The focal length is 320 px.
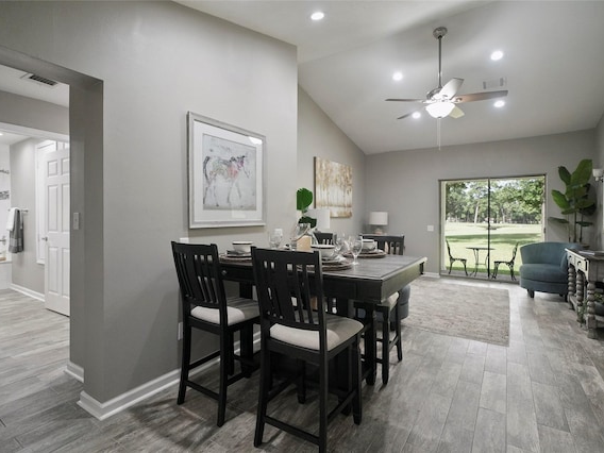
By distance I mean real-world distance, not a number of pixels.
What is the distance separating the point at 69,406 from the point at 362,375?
6.36ft

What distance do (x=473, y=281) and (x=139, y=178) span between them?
6.45 meters

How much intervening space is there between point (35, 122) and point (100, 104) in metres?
2.34

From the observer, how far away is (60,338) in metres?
3.27

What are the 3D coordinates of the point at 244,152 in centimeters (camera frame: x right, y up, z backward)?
(-55, 70, -302)

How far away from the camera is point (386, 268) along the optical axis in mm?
2047

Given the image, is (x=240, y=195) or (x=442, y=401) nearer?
(x=442, y=401)

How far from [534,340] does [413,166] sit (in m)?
4.72

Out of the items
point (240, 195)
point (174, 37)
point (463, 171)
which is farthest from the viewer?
point (463, 171)

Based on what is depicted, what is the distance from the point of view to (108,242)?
2004mm

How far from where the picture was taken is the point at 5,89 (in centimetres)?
326

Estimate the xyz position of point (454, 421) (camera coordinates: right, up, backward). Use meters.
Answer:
(0.92, -1.18, -1.96)

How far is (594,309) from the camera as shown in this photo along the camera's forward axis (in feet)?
11.9

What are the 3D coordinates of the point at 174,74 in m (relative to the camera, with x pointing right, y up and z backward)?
(-0.97, 1.16, -2.43)

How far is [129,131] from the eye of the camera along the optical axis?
2121mm

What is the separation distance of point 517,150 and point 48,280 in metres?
8.12

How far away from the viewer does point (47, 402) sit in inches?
84.2

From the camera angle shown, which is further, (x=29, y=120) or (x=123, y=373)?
(x=29, y=120)

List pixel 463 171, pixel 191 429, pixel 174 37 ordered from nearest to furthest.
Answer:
1. pixel 191 429
2. pixel 174 37
3. pixel 463 171

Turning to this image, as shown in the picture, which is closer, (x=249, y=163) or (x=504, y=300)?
(x=249, y=163)

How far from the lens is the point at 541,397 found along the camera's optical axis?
2.24m

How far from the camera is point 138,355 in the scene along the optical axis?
2.18 meters

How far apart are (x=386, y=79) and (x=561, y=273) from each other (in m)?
3.84
